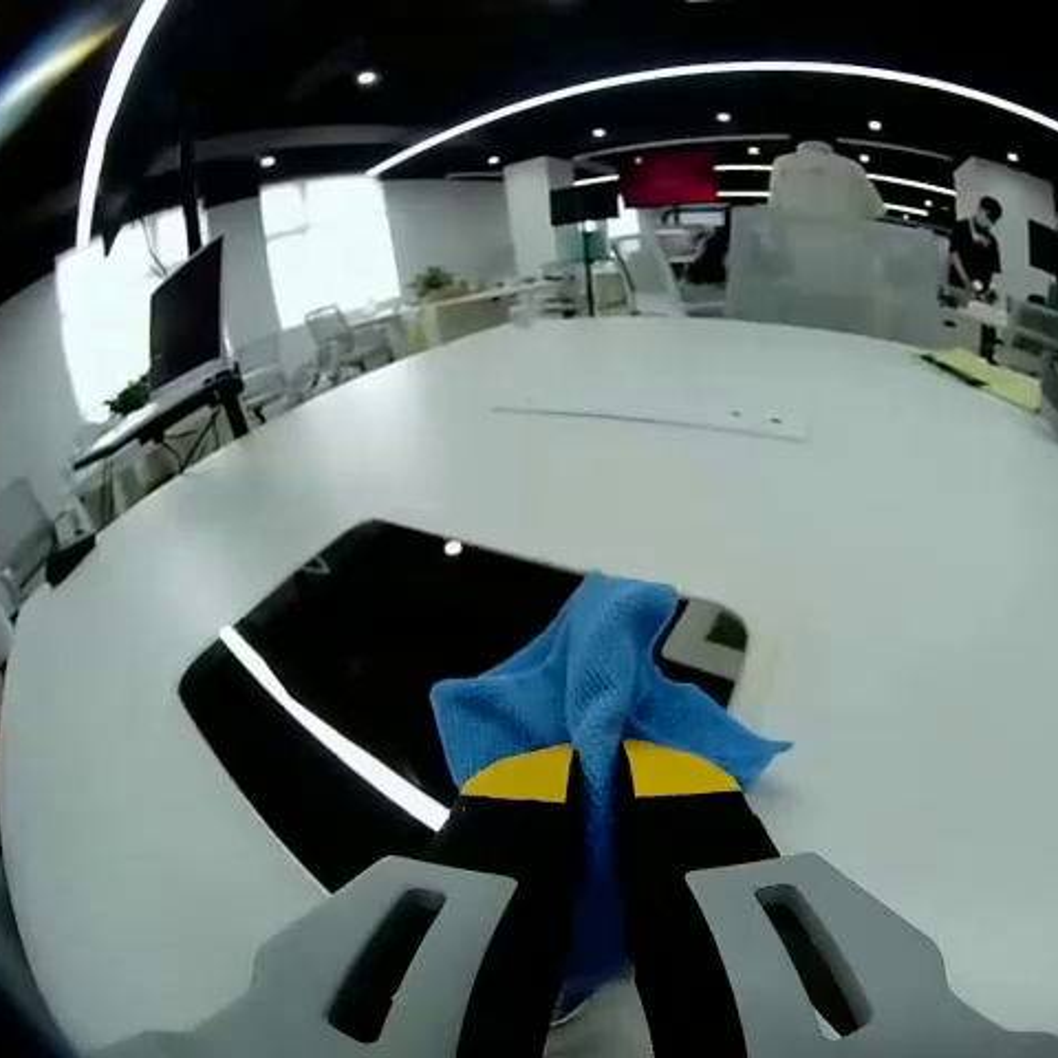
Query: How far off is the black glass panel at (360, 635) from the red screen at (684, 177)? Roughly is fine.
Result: approximately 294 cm
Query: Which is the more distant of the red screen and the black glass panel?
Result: the red screen
